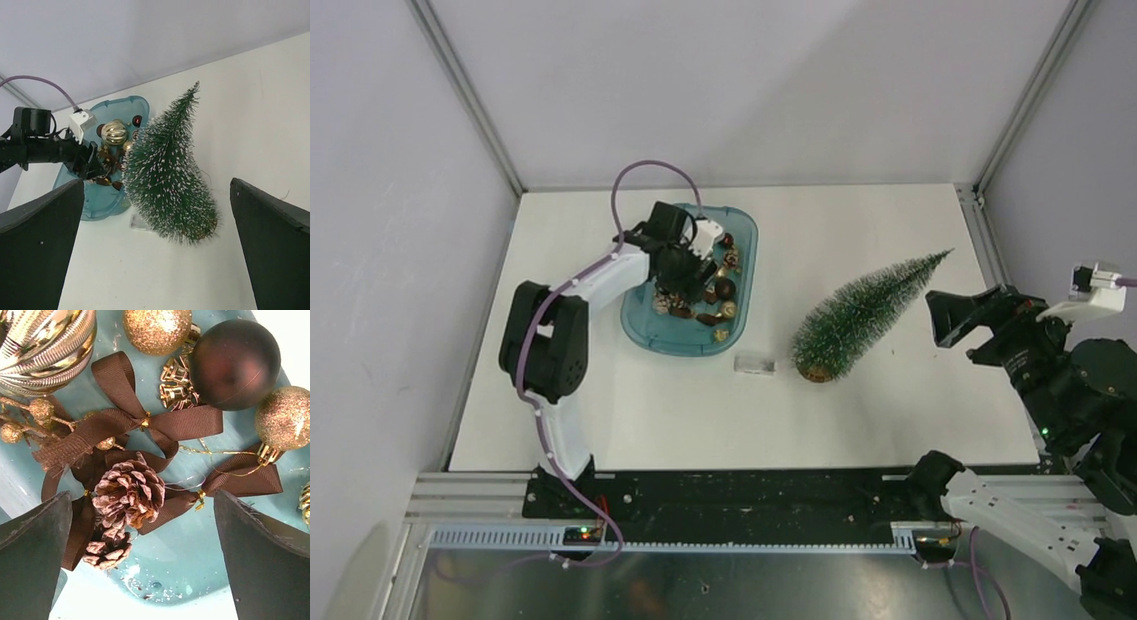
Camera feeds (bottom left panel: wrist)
Input: Hey, how wide's the pinecone seen at 129,493? (Unit: m) Return JSON.
Output: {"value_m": 0.043}
